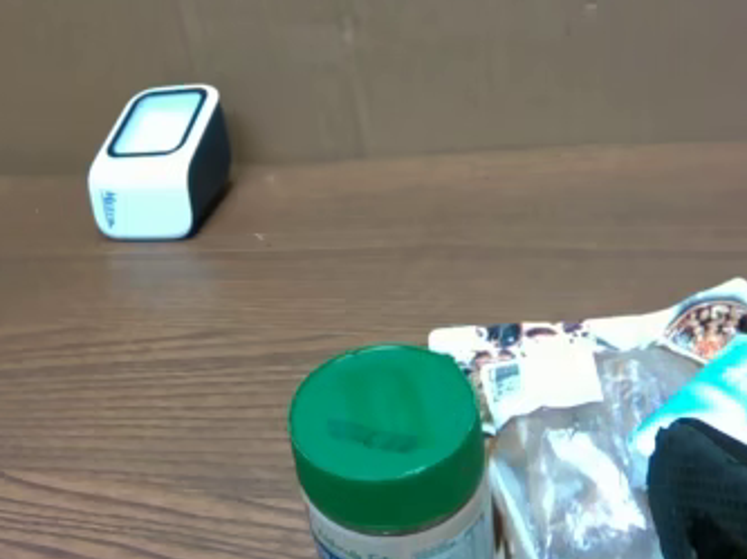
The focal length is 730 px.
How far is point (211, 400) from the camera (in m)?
0.396
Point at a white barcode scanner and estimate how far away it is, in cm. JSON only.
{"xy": [158, 180], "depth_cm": 56.2}
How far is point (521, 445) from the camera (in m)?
0.286
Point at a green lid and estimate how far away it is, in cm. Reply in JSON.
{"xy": [386, 436], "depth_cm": 23.4}
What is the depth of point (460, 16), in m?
0.586
